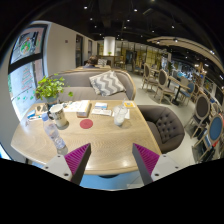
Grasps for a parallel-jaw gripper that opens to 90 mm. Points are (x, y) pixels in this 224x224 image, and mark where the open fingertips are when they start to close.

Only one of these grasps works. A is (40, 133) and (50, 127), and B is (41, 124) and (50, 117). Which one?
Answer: B

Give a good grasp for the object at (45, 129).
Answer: [[42, 125], [51, 119]]

